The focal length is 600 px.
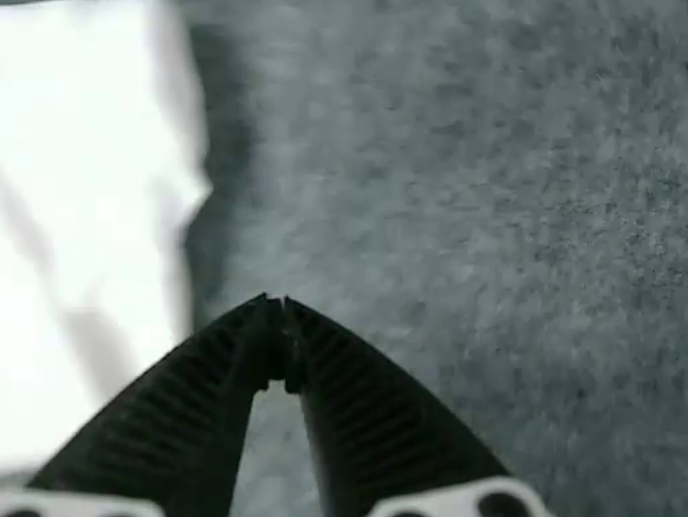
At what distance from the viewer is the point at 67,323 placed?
0.184 m

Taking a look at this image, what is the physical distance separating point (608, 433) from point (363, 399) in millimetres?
130

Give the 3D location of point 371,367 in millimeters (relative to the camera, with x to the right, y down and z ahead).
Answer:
(5, 19, 108)

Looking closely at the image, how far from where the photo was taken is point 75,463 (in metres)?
0.084

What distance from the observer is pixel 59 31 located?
0.533ft

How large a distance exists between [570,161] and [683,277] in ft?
0.168

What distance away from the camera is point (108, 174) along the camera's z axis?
171mm

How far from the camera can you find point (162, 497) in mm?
79

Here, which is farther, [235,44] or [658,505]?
[658,505]

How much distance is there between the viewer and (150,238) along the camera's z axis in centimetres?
17.7

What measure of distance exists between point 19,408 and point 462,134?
16.1 centimetres

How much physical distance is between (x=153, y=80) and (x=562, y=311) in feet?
0.453

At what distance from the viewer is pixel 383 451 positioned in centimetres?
9.0

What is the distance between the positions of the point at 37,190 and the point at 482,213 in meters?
0.130

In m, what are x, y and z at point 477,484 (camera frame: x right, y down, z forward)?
(0.018, 0.030, 0.082)

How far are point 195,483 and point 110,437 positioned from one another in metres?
0.016

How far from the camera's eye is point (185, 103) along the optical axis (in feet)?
0.547

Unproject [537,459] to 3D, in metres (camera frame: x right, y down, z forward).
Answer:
(0.061, 0.064, 0.199)

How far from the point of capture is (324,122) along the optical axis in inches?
6.70
